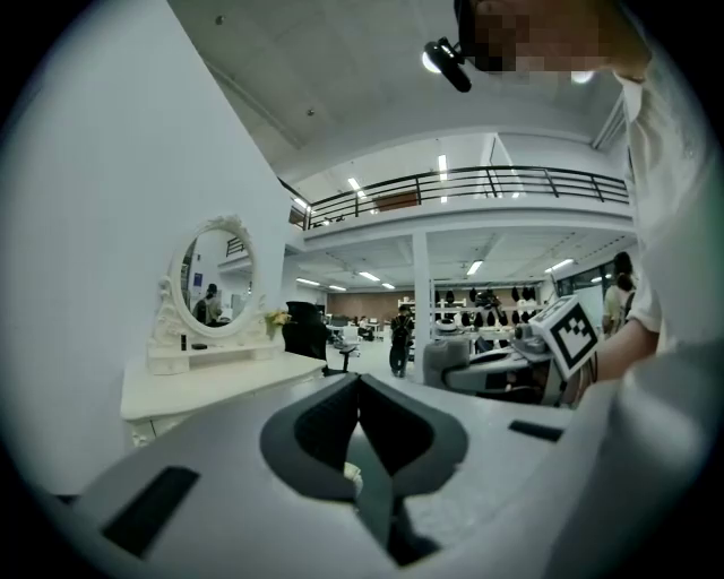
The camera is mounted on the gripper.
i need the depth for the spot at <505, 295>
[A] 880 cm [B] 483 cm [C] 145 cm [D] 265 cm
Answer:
[D]
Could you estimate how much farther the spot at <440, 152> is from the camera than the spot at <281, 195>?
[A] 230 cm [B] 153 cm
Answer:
[A]
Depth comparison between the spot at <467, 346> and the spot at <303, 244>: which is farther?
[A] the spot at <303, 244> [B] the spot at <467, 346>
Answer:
[A]
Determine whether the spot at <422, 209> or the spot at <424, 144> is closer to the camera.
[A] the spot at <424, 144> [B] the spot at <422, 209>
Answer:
[B]
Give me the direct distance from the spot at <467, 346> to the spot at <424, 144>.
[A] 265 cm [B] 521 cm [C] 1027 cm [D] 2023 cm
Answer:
[B]
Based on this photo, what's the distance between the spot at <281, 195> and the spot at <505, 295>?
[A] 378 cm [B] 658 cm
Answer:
[A]
